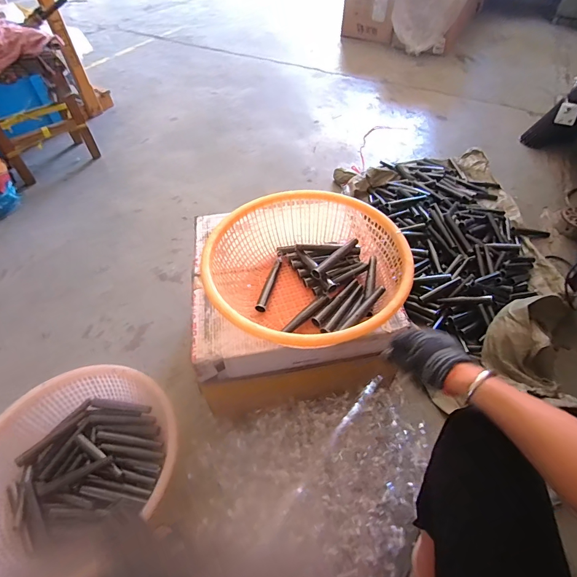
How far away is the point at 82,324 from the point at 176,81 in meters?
1.741

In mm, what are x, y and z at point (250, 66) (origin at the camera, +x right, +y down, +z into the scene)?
(-249, -1482, 2336)

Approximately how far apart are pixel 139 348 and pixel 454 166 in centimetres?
143.9

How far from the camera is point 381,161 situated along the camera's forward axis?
5.176ft

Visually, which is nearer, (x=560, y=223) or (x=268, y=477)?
(x=268, y=477)

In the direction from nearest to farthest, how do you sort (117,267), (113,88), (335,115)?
(117,267) < (335,115) < (113,88)

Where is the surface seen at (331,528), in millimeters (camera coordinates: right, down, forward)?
(82, 444, 694)

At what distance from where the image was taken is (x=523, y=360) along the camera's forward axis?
90.0 centimetres

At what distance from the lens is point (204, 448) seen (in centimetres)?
88.4

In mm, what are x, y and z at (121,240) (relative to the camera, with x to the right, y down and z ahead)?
(-608, -180, 1354)

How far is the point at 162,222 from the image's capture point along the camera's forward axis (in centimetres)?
140.2

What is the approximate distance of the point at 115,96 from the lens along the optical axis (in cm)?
206.8

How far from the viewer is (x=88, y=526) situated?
77.7 centimetres

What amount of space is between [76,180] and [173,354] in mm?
1019

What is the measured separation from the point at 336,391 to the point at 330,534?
0.286 m

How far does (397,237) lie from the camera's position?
2.429ft

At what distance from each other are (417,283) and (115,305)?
3.122 ft

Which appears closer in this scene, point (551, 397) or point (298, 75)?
point (551, 397)

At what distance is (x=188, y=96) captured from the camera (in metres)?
2.028

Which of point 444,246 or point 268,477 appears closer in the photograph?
point 268,477

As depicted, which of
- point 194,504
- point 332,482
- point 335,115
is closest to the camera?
point 332,482

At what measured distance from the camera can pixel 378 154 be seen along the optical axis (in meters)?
1.670

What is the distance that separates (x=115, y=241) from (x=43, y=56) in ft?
2.310
